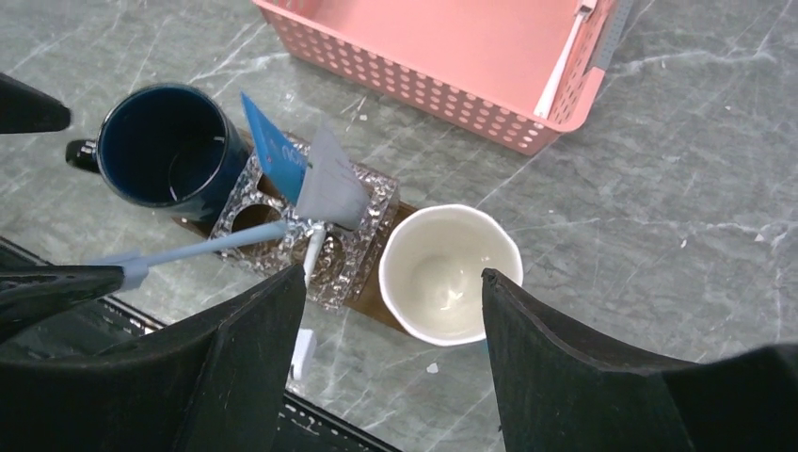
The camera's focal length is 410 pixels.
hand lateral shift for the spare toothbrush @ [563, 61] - 16.2 cm right
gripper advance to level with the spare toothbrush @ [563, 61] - 30.7 cm
